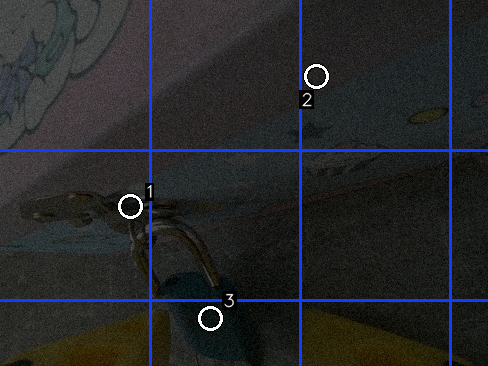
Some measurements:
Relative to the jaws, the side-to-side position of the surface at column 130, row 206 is 1 inch to the left.
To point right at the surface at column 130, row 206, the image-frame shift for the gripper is up.
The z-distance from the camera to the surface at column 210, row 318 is 4 inches.
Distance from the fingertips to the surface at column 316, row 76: 3 inches.
